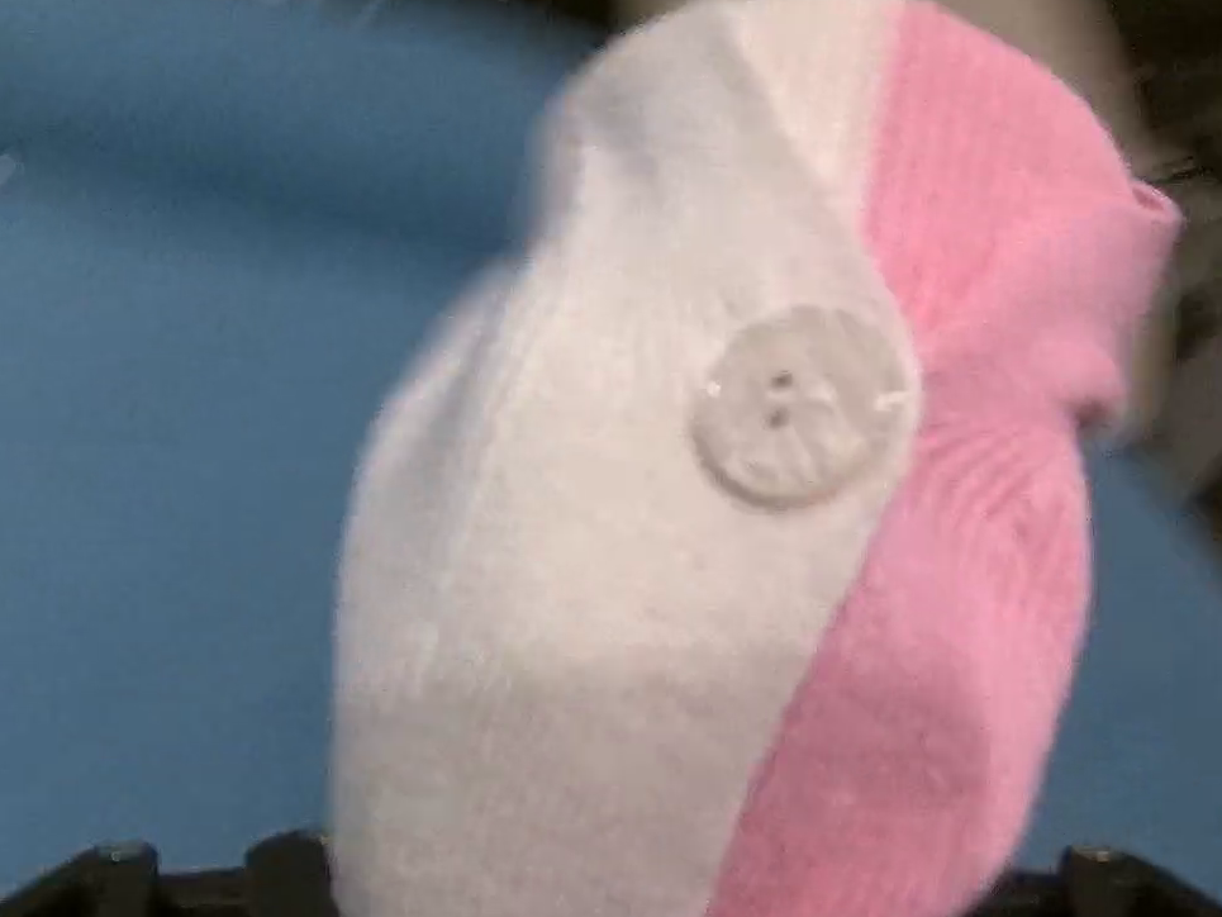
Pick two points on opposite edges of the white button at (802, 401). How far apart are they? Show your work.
Actual size ≈ 1.8 cm
Edges: (744, 500), (855, 315)
Apparent size = √((855 − 744)² + (500 − 315)²) = 216 px
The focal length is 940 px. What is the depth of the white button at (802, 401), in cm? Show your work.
Depth = focal length × actual size / apparent size = 940 × 1.8 / 216 = 7.8 cm
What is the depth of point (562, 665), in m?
0.08
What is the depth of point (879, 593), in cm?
7.5
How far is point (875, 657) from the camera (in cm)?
7.6
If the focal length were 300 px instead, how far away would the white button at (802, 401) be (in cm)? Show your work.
Depth = focal length × actual size / apparent size = 300 × 1.8 / 216 = 2.5 cm
